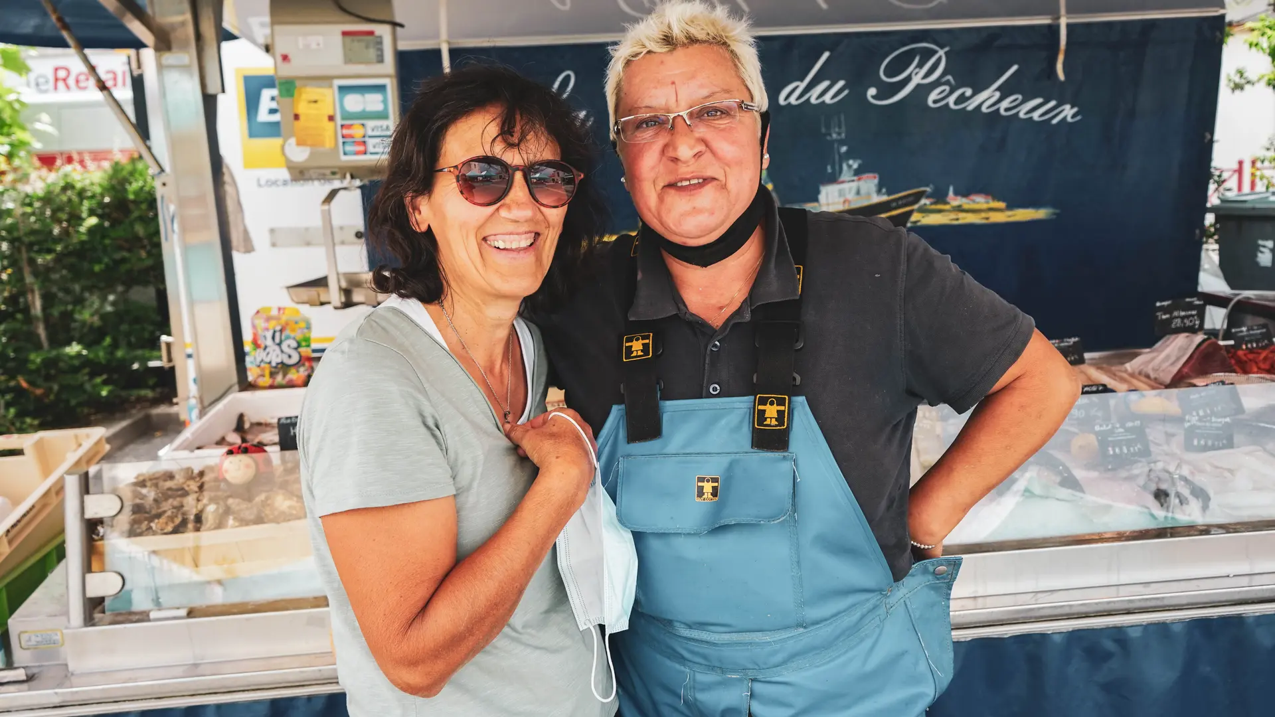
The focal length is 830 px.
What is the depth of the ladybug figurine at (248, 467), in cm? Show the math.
Endpoints: (218, 464), (272, 464)
Physical size ≈ 15.5 cm
Size in pixels = 272 − 218 = 54 px
Depth = focal length × physical size / size in pixels = 830 × 15.5 / 54 = 238.2 cm
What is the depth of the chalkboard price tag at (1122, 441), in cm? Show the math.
Endpoints: (1099, 451), (1148, 438)
Physical size ≈ 16.1 cm
Size in pixels = √((1148 − 1099)² + (451 − 438)²) = 51 px
Depth = focal length × physical size / size in pixels = 830 × 16.1 / 51 = 262.0 cm
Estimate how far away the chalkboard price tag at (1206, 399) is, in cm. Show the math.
Endpoints: (1178, 400), (1240, 399)
Physical size ≈ 20.3 cm
Size in pixels = √((1240 − 1178)² + (400 − 399)²) = 62 px
Depth = focal length × physical size / size in pixels = 830 × 20.3 / 62 = 271.8 cm
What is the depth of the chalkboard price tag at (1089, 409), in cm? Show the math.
Endpoints: (1067, 418), (1111, 418)
Physical size ≈ 14.0 cm
Size in pixels = 1111 − 1067 = 44 px
Depth = focal length × physical size / size in pixels = 830 × 14.0 / 44 = 264.1 cm
